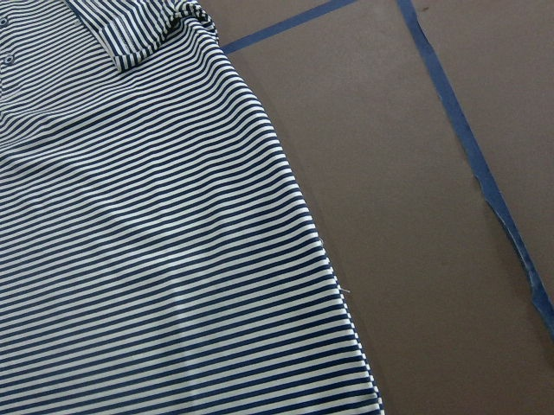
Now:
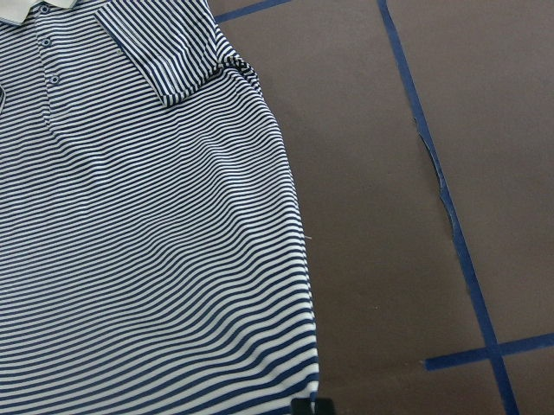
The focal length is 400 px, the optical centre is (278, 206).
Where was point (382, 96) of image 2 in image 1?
[422, 147]
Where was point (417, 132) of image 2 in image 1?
[483, 198]
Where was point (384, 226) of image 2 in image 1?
[445, 352]
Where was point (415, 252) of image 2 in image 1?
[501, 398]
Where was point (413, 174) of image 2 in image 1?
[483, 264]
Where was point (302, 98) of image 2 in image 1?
[307, 158]
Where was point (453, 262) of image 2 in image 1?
out of view
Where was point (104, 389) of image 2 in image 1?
out of view
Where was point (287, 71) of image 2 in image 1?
[285, 121]
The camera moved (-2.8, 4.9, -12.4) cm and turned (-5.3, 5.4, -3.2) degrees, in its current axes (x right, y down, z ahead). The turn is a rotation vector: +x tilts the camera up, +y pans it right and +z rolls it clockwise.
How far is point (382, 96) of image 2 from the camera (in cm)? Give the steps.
Same point in image 1: (422, 147)
Lens distortion: small
With the camera's turn undone = (422, 147) rotated by (5.3, -5.4, 3.2) degrees = (387, 118)
Disparity in y = 118 - 96 = 22 px
Pixels from centre = 118 - 206 = -88 px
Depth = (focal length * move down - pixels from centre * move ahead) / disparity = (400 * 4.9 - (-88) * (-12.4)) / 22 = (1960 - 1091.2) / 22 = 868.8 / 22 = 39.5 cm
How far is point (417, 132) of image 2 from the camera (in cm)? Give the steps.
Same point in image 1: (483, 198)
Lens distortion: small
With the camera's turn undone = (483, 198) rotated by (5.3, -5.4, 3.2) degrees = (439, 172)
Disparity in y = 172 - 132 = 40 px
Pixels from centre = 172 - 206 = -34 px
Depth = (focal length * move down - pixels from centre * move ahead) / disparity = (400 * 4.9 - (-34) * (-12.4)) / 40 = (1960 - 421.6) / 40 = 1538.4 / 40 = 38.5 cm
